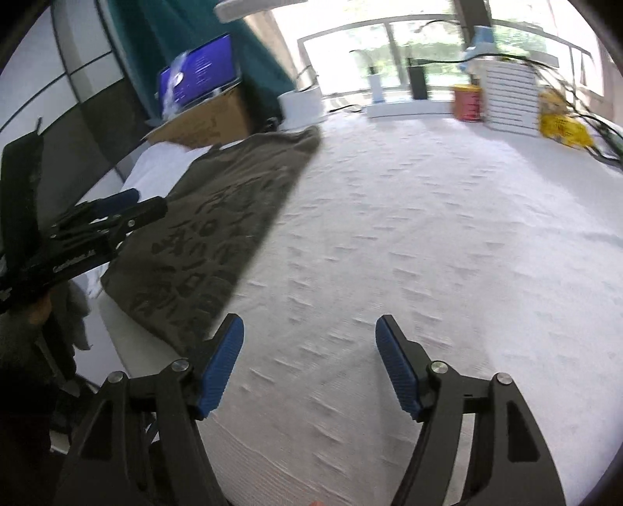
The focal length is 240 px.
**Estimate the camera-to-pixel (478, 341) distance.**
About 10.0 centimetres.

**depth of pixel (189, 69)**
40.2 centimetres or so.

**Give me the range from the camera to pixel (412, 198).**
I'd estimate 19.6 centimetres.

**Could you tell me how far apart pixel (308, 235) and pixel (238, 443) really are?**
Roughly 16.6 centimetres.

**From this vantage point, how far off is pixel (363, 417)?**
It's 9.7 centimetres away.

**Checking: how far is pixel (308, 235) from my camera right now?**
Roughly 20.3 centimetres from the viewpoint.

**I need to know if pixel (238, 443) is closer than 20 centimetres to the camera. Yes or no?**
yes

